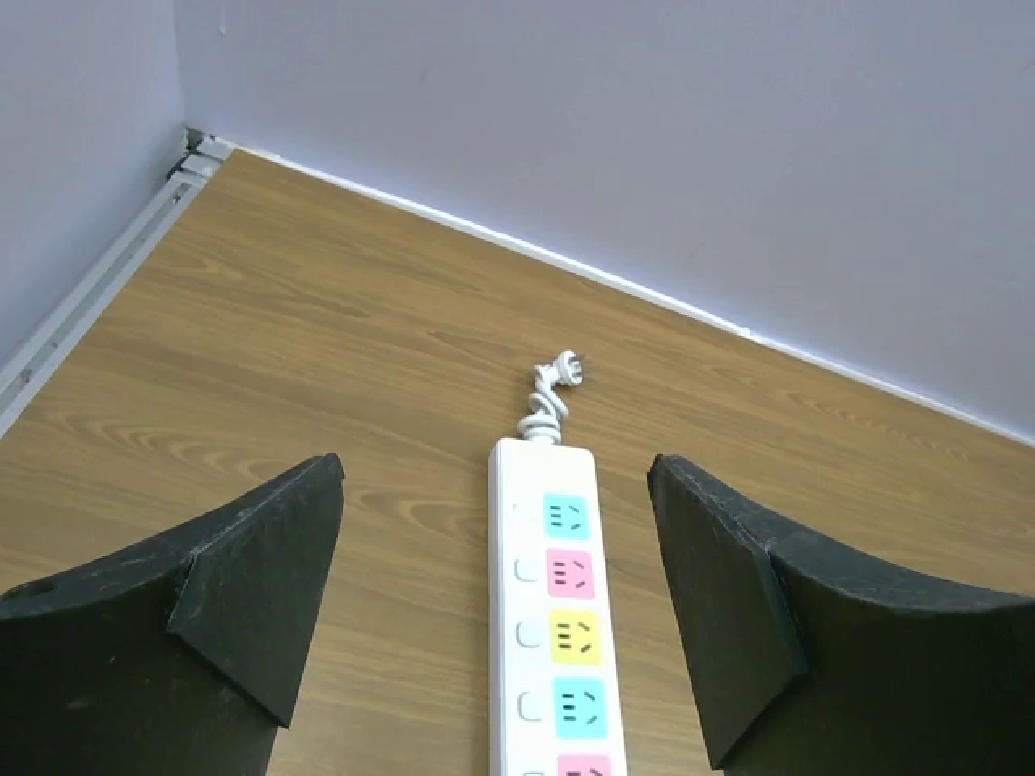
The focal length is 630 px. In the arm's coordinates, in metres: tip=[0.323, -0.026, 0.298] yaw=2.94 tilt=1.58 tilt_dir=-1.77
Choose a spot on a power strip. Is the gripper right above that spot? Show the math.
Power strip: at (555, 712)
Going straight down, the gripper lands at: (348, 726)
Offset right in the picture ≈ 0.115 m
Offset up in the picture ≈ 0.009 m
Picture right, in the arm's axes = (cos(yaw), sin(yaw)) = (cos(2.94), sin(2.94)) = (-0.980, 0.200)
Picture up, in the arm's axes = (-sin(yaw), cos(yaw)) = (-0.200, -0.980)
Move = offset right · picture right + offset up · picture up = 0.115 · (-0.980, 0.200) + 0.009 · (-0.200, -0.980) = (-0.115, 0.014) m
New position = tip + move = (0.323, -0.026) + (-0.115, 0.014) = (0.208, -0.012) m
Distance to move = √((-0.115)² + 0.014²) = 0.116 m
Lined up (within 0.02 m)? 0.116 ≥ 0.02, so no
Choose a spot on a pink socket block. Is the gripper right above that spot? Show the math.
Pink socket block: at (570, 566)
Going straight down, the gripper lands at: (348, 726)
Offset right in the picture ≈ 0.127 m
Offset up in the picture ≈ 0.101 m
Picture right, in the arm's axes = (cos(yaw), sin(yaw)) = (cos(2.94), sin(2.94)) = (-0.980, 0.200)
Picture up, in the arm's axes = (-sin(yaw), cos(yaw)) = (-0.200, -0.980)
Move = offset right · picture right + offset up · picture up = 0.127 · (-0.980, 0.200) + 0.101 · (-0.200, -0.980) = (-0.145, -0.074) m
New position = tip + move = (0.323, -0.026) + (-0.145, -0.074) = (0.178, -0.100) m
Distance to move = √((-0.145)² + (-0.074)²) = 0.163 m
Lined up (within 0.02 m)? 0.163 ≥ 0.02, so no
